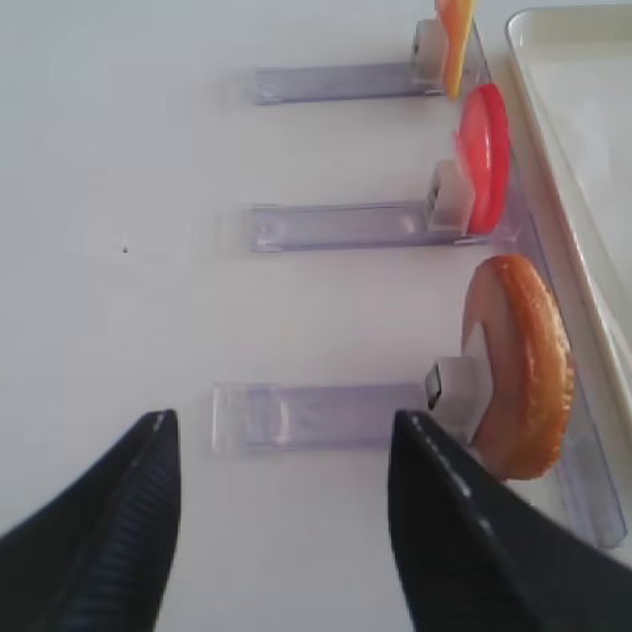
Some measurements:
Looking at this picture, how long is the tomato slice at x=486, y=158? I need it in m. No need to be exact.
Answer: 0.08 metres.
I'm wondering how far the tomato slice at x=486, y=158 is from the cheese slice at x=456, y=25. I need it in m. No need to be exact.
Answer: 0.12 metres.
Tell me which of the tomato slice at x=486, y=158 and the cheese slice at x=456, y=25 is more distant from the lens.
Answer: The cheese slice.
